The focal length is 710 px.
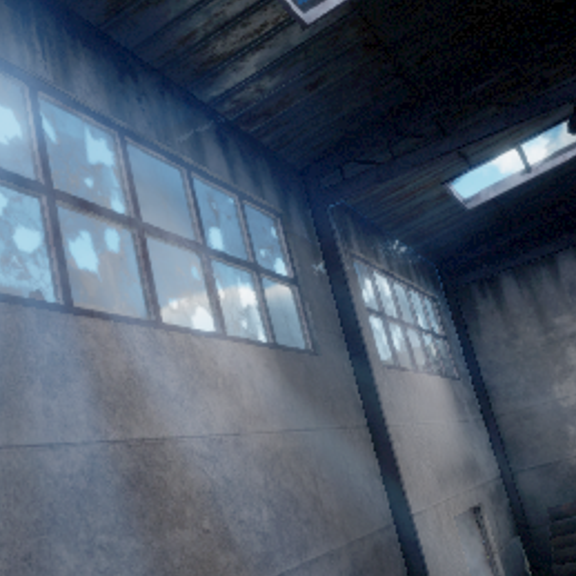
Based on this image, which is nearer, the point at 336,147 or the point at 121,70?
the point at 121,70

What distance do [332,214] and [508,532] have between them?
8.49 metres

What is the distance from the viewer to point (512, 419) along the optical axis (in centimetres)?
1678

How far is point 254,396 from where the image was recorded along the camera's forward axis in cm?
732

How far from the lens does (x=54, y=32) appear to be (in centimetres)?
643

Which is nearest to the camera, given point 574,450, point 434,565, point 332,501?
point 332,501

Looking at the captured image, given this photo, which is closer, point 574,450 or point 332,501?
point 332,501

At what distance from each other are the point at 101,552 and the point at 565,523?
12308 mm

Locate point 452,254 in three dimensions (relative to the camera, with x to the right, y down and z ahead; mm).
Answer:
(4184, -801, 17654)

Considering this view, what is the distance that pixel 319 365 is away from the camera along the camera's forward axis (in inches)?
358

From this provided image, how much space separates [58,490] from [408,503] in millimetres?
6020

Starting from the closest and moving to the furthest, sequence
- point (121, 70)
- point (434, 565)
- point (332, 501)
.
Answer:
point (121, 70), point (332, 501), point (434, 565)

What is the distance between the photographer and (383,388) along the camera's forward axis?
1105 centimetres

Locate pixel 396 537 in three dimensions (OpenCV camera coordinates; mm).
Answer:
(1499, 3373, 9425)

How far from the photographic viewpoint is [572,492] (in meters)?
15.9

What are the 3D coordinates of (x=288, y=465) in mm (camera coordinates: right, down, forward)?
(27, 1883, 7432)

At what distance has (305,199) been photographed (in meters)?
10.8

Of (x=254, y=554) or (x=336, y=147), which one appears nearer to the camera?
(x=254, y=554)

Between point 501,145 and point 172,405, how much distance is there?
29.3 feet

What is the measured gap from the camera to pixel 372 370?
10.1 metres

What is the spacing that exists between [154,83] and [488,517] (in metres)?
10.8

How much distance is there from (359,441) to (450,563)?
128 inches

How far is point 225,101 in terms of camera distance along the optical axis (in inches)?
348
